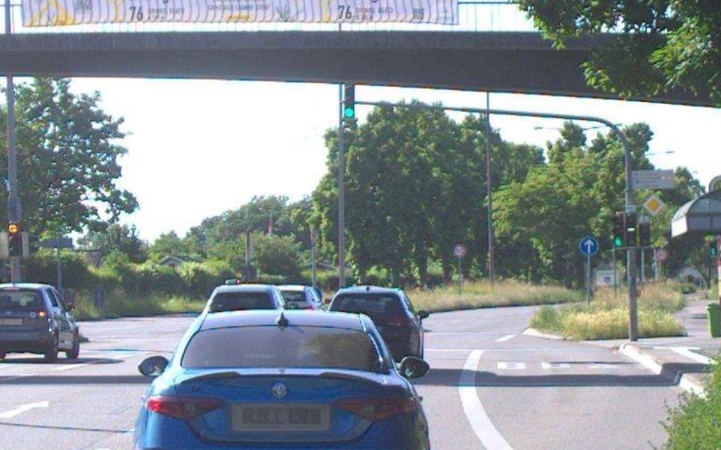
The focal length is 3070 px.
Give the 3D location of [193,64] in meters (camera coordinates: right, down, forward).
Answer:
(-3.12, -2.97, 57.28)

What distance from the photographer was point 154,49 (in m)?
56.0

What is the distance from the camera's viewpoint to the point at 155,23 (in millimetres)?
56030

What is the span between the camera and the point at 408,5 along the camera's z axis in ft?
183

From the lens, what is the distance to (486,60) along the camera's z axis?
56985 mm

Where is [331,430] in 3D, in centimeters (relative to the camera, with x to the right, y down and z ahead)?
(-17, 120, 1797)

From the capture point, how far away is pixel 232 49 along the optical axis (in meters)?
56.1

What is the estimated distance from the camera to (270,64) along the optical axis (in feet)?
188

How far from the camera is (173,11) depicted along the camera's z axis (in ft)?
183

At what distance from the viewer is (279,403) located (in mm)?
17868

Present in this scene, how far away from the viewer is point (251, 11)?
55794 millimetres
